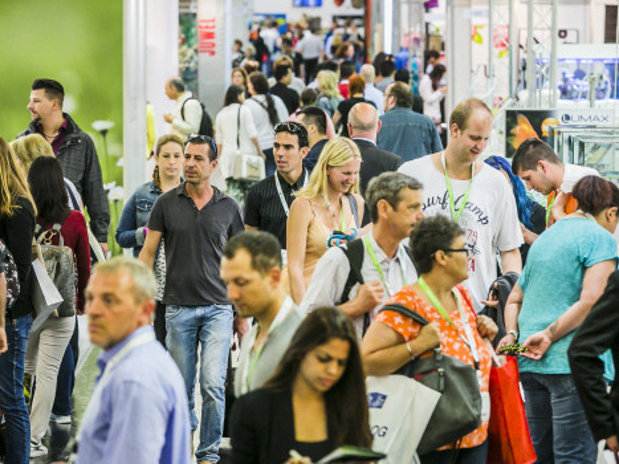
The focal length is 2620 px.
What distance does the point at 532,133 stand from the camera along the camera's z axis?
2975 cm

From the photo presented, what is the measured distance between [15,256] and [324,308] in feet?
19.0

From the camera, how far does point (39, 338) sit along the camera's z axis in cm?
1456

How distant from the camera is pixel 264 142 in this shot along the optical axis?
94.1ft

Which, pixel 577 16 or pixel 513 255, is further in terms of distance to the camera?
pixel 577 16

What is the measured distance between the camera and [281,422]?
22.7 feet

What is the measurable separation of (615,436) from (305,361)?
6.49 ft

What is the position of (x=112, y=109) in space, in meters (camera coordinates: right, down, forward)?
(-1.45, -0.90, 19.23)

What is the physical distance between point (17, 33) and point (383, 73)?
18.3m

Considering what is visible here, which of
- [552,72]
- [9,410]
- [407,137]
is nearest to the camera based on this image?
[9,410]

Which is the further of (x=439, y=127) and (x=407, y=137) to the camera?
(x=439, y=127)

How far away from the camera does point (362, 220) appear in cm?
1335

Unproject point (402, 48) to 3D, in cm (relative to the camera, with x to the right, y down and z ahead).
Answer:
(252, -498, 7107)

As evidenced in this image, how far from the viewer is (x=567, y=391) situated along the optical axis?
34.9 ft

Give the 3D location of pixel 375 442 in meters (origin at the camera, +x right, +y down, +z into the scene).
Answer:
(0.21, 0.68, 8.47)

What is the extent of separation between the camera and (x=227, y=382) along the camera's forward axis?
14.8 m

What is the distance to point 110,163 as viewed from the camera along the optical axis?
63.1 ft

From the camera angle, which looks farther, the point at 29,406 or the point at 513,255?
the point at 29,406

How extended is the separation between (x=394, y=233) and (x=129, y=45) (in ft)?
31.7

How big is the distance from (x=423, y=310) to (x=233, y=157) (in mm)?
18885

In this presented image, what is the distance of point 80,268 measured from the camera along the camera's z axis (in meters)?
14.9

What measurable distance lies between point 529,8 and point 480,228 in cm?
2685

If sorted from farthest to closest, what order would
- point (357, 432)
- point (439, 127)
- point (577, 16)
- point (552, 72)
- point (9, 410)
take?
point (577, 16), point (439, 127), point (552, 72), point (9, 410), point (357, 432)
